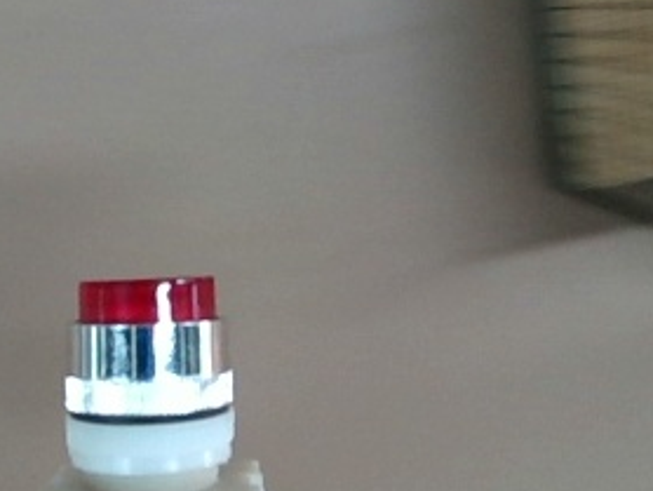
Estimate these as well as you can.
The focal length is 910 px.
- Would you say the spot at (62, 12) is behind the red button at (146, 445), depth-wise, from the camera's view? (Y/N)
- Y
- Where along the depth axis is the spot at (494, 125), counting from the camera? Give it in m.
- roughly 0.474 metres
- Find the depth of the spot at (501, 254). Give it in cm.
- roughly 49.3 centimetres
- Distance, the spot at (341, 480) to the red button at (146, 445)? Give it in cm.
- roughly 37.0 centimetres
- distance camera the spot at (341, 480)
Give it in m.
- roughly 0.507 metres
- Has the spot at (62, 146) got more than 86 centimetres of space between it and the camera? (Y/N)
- N
